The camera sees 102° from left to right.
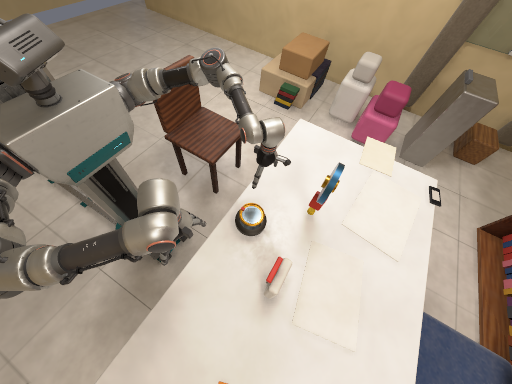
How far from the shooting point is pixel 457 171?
2.459 m

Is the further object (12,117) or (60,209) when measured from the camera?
(60,209)

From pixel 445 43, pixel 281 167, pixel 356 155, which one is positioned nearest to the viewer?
pixel 281 167

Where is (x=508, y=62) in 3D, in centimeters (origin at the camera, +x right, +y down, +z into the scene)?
(271.2, -139.1, 223.0)

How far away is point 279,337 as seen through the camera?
775 mm

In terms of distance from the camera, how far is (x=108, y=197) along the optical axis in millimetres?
1166

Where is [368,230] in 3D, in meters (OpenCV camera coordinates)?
(0.566, 0.194, 1.044)

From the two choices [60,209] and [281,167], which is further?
[60,209]

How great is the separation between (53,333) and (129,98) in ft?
5.210

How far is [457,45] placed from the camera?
223.3cm

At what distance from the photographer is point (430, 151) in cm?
225.5

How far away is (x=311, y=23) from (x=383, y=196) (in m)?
2.926

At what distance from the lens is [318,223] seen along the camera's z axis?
1.043m

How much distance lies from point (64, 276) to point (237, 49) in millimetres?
4094

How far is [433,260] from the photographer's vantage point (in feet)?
6.012

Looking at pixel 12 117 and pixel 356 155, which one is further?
pixel 356 155

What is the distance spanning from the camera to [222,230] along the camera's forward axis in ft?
3.205

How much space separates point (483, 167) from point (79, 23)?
6.385 metres

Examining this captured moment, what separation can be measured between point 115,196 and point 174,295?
0.739 m

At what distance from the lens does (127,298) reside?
146.6 centimetres

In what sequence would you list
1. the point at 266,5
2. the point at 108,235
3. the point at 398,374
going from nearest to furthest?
the point at 108,235 < the point at 398,374 < the point at 266,5

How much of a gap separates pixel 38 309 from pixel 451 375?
238.9cm

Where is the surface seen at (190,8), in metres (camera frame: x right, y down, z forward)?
(-1.146, -3.211, 3.634)
